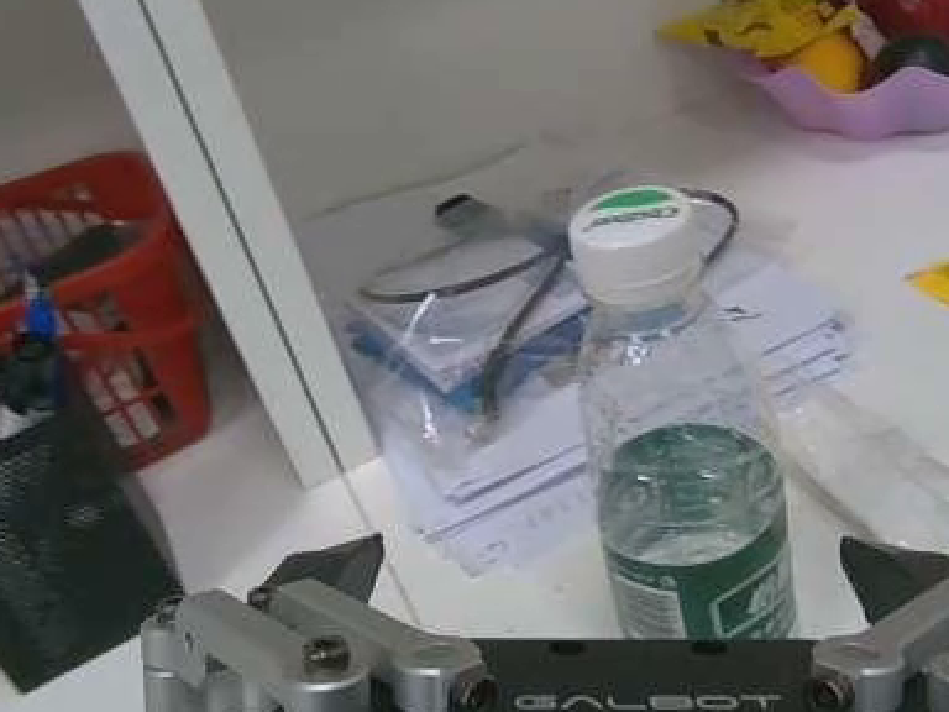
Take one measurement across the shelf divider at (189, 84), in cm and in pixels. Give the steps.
Real size ≈ 3.8 cm
Edges: (128, 113), (225, 68)
Apparent size = √((225 - 128)² + (113 - 68)²) = 107 px
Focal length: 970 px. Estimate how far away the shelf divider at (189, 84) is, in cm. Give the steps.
Depth = focal length × real size / apparent size = 970 × 3.8 / 107 = 34.4 cm
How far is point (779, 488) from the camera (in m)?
0.278
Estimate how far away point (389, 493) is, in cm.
44.4
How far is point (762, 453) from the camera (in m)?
0.266
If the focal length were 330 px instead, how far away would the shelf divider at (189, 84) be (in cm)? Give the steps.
Depth = focal length × real size / apparent size = 330 × 3.8 / 107 = 11.7 cm
